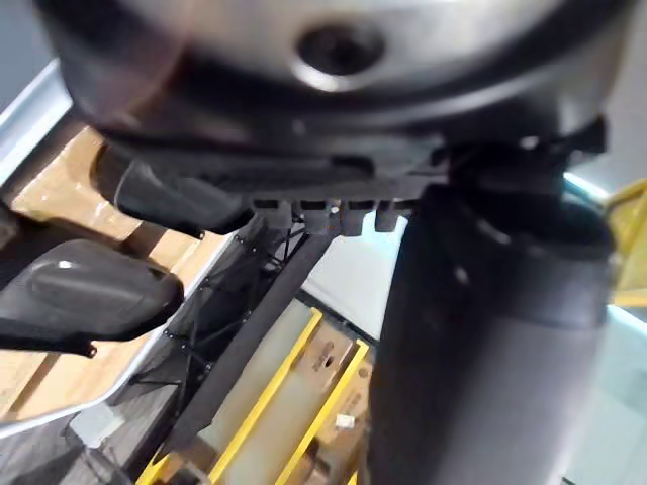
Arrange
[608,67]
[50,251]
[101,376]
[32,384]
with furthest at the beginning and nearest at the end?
[101,376] > [32,384] > [50,251] > [608,67]

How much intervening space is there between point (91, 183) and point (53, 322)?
0.580 ft

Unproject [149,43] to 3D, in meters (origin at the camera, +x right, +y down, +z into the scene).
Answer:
(-0.026, -0.030, 0.042)

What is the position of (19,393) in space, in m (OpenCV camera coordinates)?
(-0.447, 0.190, 0.413)

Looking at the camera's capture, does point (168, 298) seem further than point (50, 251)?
Yes

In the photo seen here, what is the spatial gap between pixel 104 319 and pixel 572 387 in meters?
0.544

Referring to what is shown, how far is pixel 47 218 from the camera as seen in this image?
1.031 feet

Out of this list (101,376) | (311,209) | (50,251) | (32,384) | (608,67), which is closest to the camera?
(608,67)

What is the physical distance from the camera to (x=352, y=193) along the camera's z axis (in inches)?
2.74

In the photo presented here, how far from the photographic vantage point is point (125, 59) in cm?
4.4

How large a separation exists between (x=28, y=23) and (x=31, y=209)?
166 mm

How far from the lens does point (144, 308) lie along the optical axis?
494mm

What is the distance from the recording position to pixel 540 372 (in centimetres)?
4.4

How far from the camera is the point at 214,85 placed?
0.148 feet

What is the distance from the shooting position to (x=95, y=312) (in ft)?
1.348

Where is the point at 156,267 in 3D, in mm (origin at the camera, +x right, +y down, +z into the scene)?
(-280, 14, 468)

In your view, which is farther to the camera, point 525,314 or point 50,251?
point 50,251

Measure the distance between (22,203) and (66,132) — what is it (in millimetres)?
80

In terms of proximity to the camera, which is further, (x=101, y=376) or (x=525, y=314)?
(x=101, y=376)

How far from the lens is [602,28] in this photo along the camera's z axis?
38 millimetres

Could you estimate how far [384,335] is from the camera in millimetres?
64

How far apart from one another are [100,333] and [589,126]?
1.865 ft
